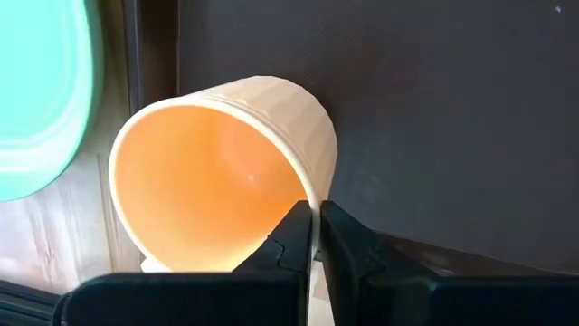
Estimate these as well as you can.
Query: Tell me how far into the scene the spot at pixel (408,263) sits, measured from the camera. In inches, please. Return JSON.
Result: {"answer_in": 2.5}
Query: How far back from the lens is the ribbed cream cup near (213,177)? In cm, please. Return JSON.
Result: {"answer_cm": 17.2}
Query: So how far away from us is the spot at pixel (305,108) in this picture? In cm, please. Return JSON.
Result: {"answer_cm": 15.5}
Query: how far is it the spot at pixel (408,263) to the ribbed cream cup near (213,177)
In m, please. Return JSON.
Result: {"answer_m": 0.131}
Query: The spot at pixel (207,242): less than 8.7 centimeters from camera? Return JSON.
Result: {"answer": false}
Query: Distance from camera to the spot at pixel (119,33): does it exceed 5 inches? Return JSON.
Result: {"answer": true}
